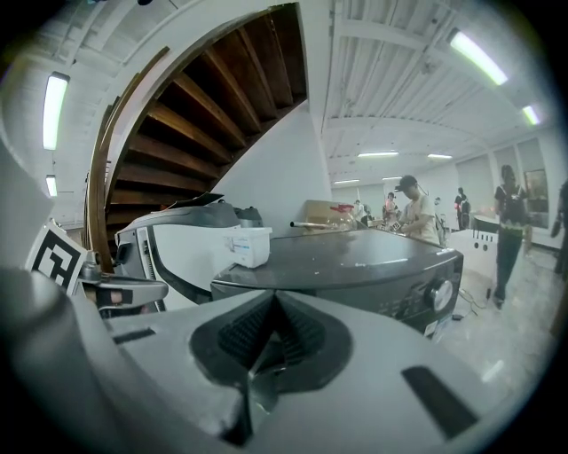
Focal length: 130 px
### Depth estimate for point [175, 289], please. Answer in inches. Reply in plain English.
From the lens, point [175, 289] is about 16.9 in away.

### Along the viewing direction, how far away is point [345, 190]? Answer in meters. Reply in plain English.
The distance between the lens and point [345, 190] is 4.581 m.

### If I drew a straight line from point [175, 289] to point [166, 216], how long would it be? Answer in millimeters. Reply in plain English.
The real-world distance between point [175, 289] and point [166, 216] is approximately 293 mm.

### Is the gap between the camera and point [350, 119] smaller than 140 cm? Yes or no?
no

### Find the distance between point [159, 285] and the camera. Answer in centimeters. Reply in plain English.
The depth of point [159, 285] is 14.5 cm.

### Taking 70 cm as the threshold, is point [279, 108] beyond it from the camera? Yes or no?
yes

